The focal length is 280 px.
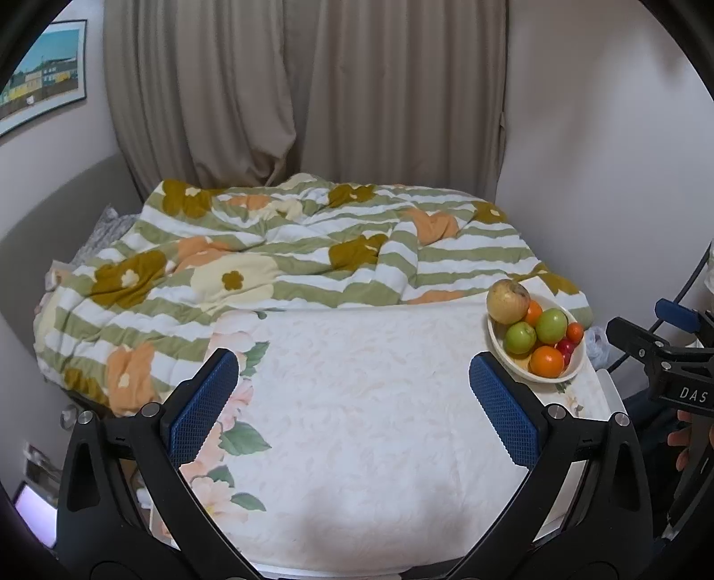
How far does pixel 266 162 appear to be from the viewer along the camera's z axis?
1263mm

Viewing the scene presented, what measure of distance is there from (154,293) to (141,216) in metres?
0.398

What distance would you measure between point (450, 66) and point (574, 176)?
819mm

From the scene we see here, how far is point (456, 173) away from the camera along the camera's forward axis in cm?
146.7

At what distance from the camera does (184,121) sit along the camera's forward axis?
102.0cm

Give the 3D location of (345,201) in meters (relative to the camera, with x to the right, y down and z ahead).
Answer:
(-0.046, -0.315, 1.193)

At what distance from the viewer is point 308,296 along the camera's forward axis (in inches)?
29.15

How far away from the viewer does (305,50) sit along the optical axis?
3.211 feet

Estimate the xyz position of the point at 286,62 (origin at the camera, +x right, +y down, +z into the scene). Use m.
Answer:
(-0.334, -1.016, 1.007)

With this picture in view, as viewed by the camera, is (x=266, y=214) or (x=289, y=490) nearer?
(x=289, y=490)

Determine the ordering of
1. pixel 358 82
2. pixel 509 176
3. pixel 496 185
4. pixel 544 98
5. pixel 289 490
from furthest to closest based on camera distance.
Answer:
pixel 496 185
pixel 509 176
pixel 358 82
pixel 544 98
pixel 289 490

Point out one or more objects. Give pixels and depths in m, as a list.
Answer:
- cream bowl (576, 368): 0.306 m

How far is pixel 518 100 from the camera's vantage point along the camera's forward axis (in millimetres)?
975

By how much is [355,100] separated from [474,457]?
4.710 feet

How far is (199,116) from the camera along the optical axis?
1.027 meters

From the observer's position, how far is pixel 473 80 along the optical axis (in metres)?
1.078

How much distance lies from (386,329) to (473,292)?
0.374m

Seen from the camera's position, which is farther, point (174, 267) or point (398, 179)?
point (398, 179)
